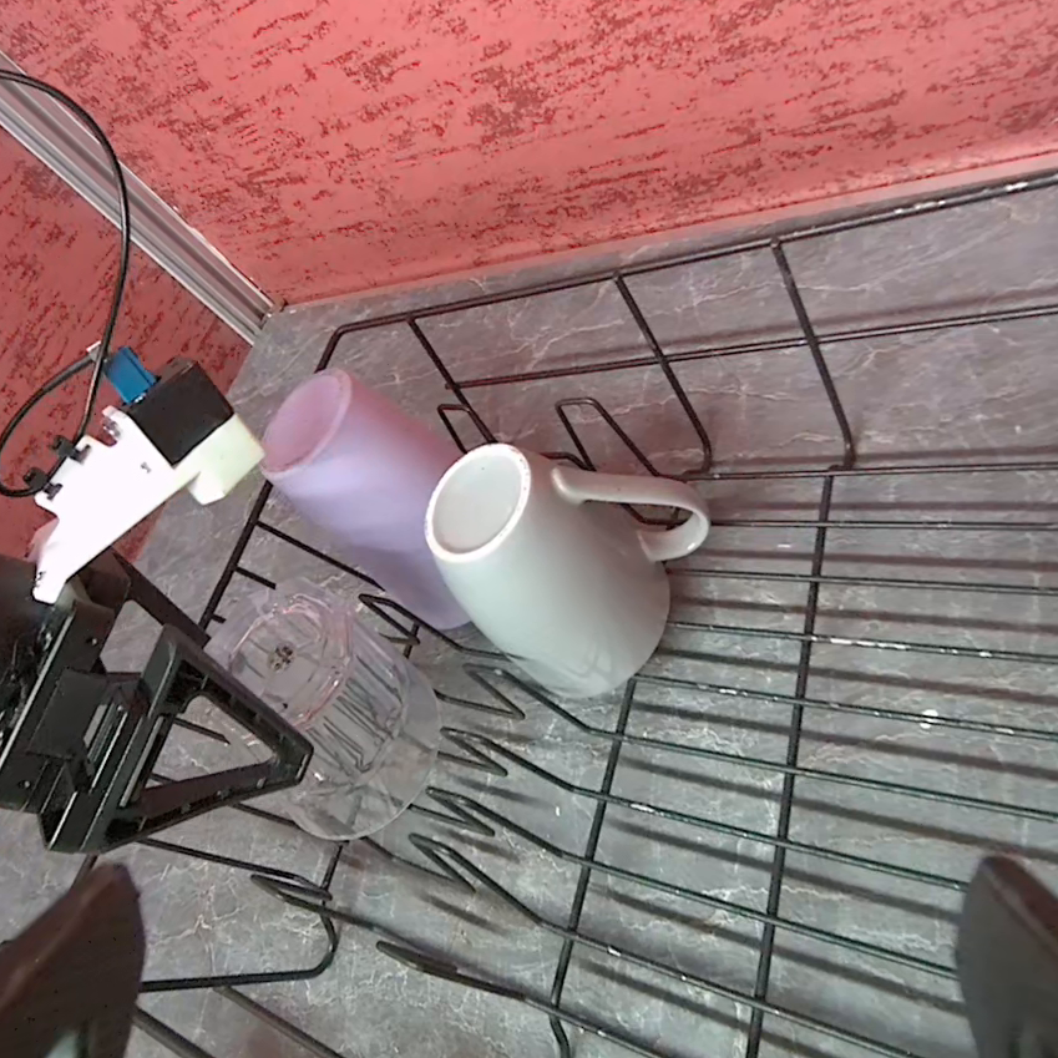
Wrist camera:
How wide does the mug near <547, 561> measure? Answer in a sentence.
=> I'd estimate 8.2 centimetres.
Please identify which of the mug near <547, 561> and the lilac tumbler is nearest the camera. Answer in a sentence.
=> The mug is closer.
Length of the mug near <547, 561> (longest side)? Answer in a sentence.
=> I'd guess 12.1 centimetres.
